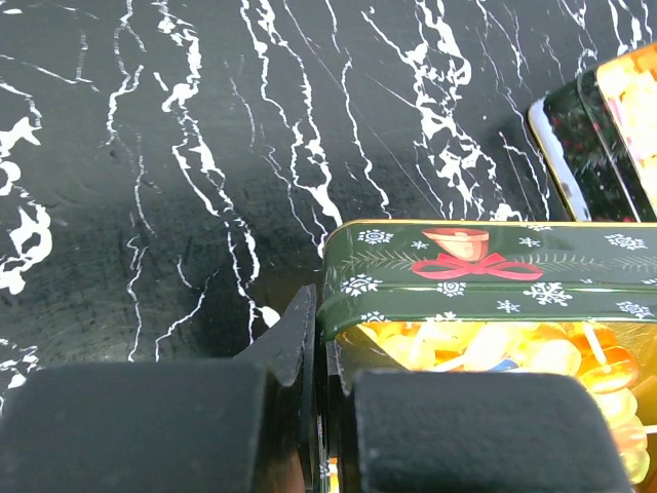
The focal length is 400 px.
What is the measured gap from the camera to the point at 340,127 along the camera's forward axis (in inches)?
9.94

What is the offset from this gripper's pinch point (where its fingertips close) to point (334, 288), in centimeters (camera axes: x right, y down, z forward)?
(0.3, -0.9, -3.7)

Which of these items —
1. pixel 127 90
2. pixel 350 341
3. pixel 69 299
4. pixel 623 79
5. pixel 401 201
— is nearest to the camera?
pixel 350 341

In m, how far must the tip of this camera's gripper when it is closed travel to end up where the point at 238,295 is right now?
0.08

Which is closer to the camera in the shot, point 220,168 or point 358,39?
point 220,168

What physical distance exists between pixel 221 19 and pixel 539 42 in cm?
25.4

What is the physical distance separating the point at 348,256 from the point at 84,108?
17.5 cm

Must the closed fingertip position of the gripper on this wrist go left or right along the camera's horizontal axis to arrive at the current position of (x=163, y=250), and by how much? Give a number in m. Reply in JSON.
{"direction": "left", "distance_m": 0.085}

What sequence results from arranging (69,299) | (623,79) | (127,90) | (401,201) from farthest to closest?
(623,79)
(401,201)
(127,90)
(69,299)

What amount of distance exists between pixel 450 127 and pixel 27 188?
25.5 cm

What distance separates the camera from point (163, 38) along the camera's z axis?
0.732ft

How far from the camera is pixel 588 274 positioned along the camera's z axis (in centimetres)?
10.9

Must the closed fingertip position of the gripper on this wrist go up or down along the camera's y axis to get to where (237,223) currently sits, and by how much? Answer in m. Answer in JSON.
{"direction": "up", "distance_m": 0.034}

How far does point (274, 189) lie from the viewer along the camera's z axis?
233 mm

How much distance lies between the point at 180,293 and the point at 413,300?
0.15m

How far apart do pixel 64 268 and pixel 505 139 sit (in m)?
0.29

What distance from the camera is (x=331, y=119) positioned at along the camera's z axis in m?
0.25

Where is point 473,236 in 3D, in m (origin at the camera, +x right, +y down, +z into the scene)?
(0.044, -0.004, 0.122)

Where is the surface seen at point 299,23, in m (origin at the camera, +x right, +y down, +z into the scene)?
(-0.020, -0.145, 0.253)

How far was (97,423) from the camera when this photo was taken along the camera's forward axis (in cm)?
3.1

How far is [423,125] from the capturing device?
0.27 m

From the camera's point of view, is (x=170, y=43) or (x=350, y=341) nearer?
(x=350, y=341)

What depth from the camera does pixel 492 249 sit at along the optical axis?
11.7 cm

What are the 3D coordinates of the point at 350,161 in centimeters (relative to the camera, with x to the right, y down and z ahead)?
(1.3, -5.6, 25.2)

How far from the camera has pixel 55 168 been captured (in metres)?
0.20

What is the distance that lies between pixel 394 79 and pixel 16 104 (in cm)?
21.7

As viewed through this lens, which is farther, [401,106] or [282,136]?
[401,106]
